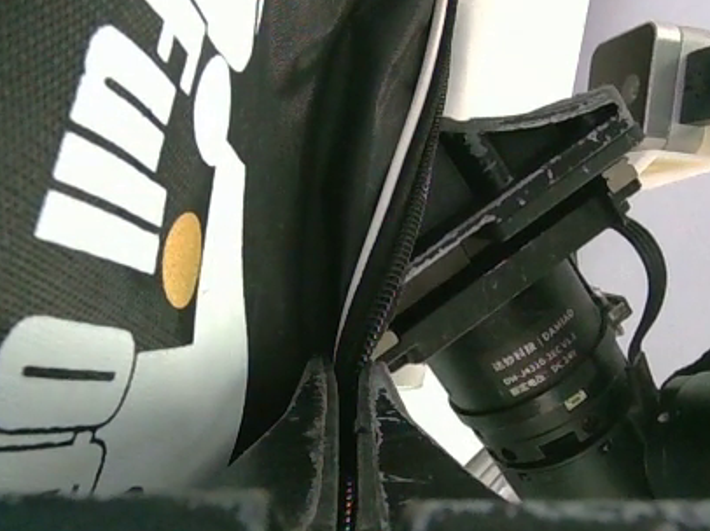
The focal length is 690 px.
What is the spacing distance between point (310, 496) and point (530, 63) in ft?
1.81

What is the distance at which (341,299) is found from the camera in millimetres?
151

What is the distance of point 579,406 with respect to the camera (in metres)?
0.21

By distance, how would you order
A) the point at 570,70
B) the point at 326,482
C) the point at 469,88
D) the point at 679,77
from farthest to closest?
the point at 570,70, the point at 469,88, the point at 679,77, the point at 326,482

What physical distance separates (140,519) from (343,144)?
0.14 m

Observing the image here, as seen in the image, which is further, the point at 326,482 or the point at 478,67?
the point at 478,67

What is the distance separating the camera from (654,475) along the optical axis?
0.20 metres

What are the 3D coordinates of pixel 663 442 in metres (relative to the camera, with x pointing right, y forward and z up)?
(0.093, 0.201, -0.053)

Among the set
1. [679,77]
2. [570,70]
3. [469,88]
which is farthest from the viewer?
[570,70]

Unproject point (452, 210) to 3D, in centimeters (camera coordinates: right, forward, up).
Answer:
(2.7, 18.9, 1.5)

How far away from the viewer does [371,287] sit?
5.70 inches

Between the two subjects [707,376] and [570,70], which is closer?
[707,376]

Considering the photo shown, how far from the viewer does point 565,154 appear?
0.18 metres

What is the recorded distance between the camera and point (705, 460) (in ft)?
0.61

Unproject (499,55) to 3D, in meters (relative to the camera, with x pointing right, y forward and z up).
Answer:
(0.103, 0.495, 0.151)

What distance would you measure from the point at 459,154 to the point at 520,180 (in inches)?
0.70

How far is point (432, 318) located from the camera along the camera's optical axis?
185 millimetres

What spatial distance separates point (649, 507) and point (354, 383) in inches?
3.81

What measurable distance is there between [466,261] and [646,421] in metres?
0.08

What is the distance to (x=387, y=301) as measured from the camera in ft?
0.48

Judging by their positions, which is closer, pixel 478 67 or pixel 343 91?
pixel 343 91

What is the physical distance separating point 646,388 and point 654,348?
1.940 feet

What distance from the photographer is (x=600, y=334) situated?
0.21 metres
